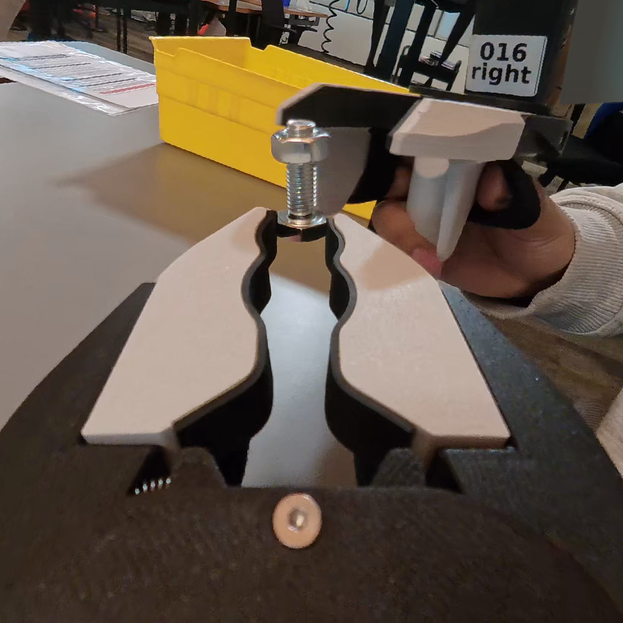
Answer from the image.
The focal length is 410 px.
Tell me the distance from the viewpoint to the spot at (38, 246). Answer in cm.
25.4cm
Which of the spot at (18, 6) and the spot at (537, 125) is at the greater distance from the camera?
The spot at (18, 6)
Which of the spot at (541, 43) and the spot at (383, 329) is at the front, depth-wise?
The spot at (383, 329)
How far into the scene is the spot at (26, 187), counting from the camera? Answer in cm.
29.8cm
